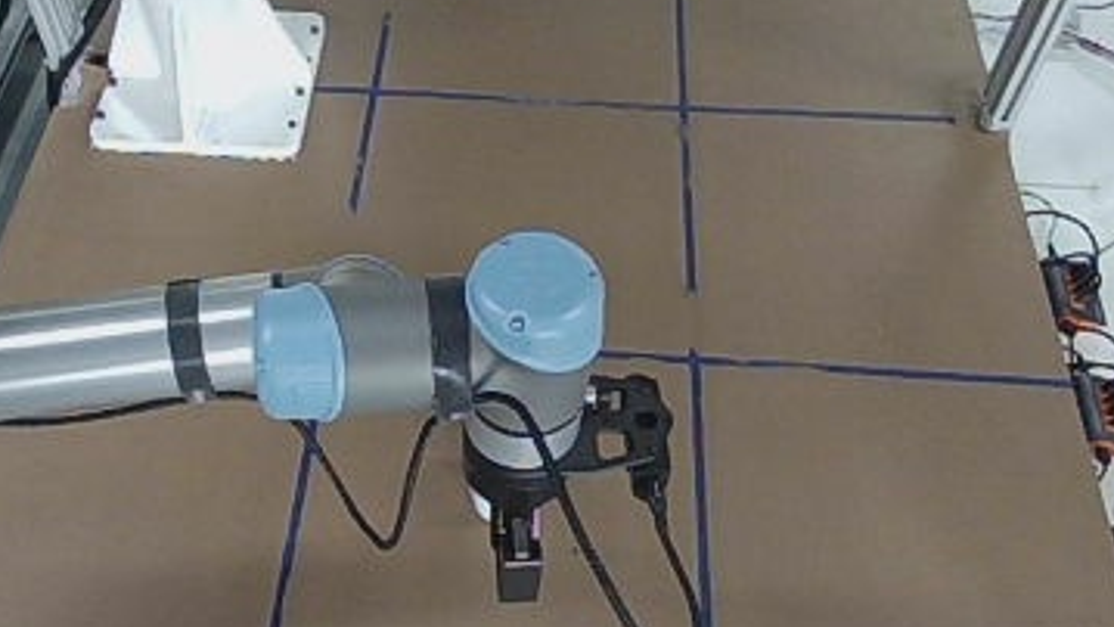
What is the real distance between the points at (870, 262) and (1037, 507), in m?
0.339
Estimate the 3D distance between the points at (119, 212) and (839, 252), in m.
0.848
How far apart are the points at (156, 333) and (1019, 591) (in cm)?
83.2
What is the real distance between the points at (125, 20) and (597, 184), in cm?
61.1
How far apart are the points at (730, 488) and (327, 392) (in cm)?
63.4
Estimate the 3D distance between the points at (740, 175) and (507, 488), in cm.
78.9
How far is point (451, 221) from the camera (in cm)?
135.6
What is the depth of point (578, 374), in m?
0.639
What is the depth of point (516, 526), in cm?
78.3
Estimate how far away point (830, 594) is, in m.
1.089
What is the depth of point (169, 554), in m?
1.106
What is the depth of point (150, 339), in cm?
72.9
